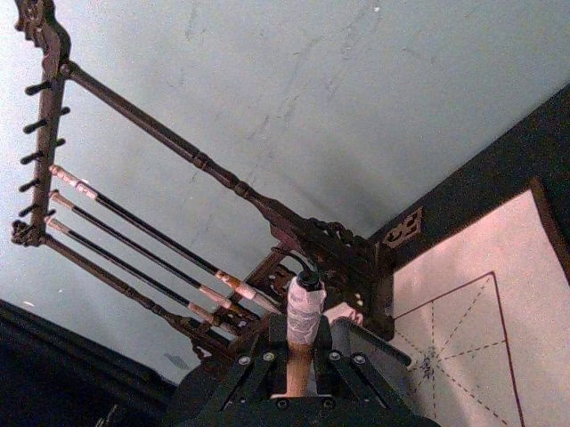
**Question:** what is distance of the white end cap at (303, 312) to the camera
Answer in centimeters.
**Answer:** Roughly 13.9 cm from the viewpoint.

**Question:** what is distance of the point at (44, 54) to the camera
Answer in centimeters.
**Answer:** Roughly 26.2 cm from the viewpoint.

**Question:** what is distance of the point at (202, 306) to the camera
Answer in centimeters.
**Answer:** Roughly 66.1 cm from the viewpoint.

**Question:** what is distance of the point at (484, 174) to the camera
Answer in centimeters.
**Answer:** Roughly 29.3 cm from the viewpoint.

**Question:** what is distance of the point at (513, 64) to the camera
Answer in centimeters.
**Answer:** Roughly 27.3 cm from the viewpoint.

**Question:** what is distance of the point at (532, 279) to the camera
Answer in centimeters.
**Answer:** Roughly 19.6 cm from the viewpoint.

